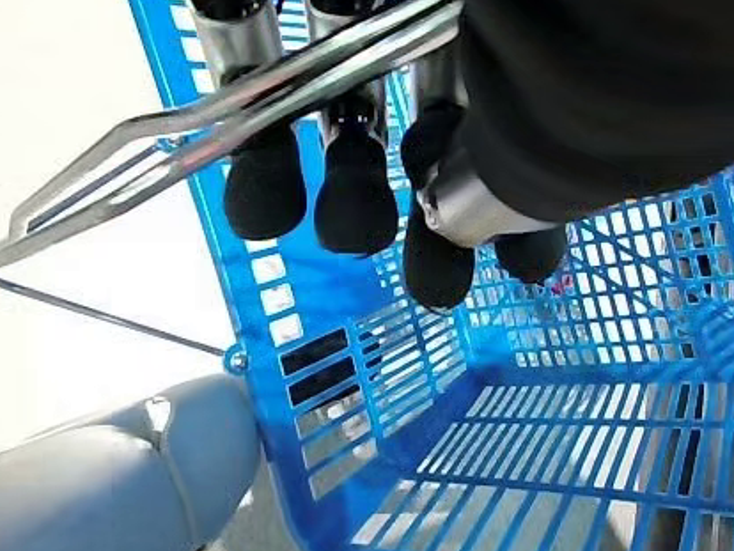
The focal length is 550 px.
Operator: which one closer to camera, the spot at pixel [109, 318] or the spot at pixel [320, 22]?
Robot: the spot at pixel [320, 22]
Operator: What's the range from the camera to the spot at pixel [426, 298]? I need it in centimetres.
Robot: 12.9cm
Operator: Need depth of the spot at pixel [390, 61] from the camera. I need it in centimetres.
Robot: 9.8cm
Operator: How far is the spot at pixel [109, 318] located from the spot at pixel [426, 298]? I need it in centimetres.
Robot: 48.4cm
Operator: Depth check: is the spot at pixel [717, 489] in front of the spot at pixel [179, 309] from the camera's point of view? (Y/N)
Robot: Y
